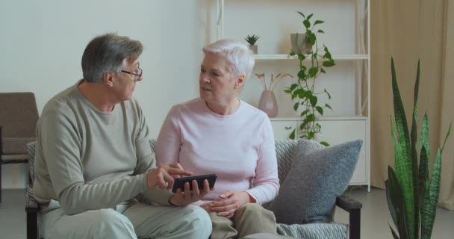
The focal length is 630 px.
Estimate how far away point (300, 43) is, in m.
5.086
